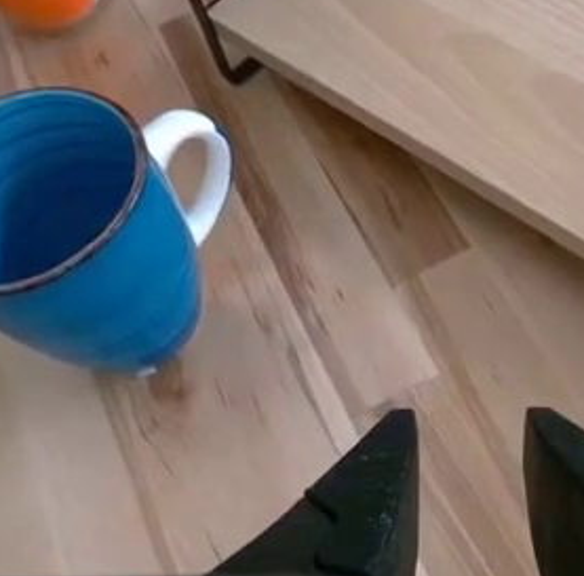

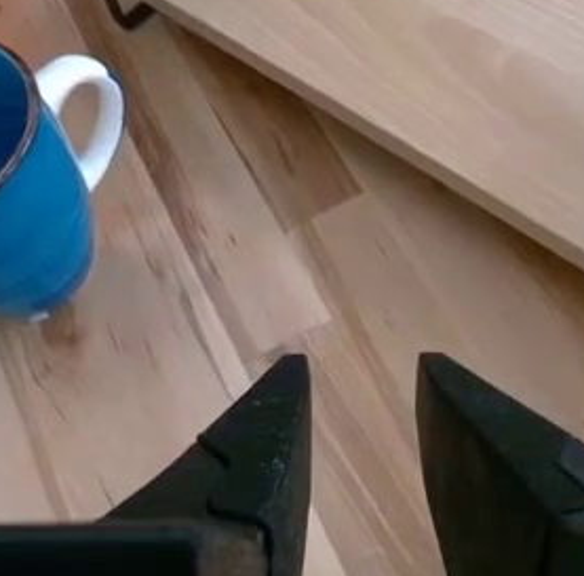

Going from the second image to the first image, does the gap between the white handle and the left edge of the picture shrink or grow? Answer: grow
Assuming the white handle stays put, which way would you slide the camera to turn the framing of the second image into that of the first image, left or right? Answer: left
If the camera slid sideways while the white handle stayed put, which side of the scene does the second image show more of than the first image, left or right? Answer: right
